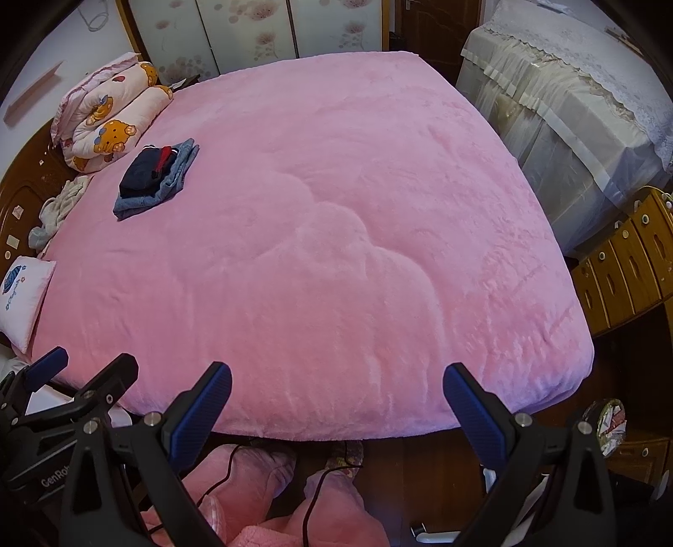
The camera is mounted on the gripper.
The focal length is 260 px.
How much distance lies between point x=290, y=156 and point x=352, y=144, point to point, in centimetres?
I get 15.9 cm.
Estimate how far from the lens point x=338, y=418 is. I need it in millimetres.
The depth is 361 mm.
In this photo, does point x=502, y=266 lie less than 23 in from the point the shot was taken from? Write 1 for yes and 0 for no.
1
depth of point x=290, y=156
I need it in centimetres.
I'd estimate 57.7 cm.
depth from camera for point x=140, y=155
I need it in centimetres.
57.5 cm or so.
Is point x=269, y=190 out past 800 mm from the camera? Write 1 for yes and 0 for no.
0
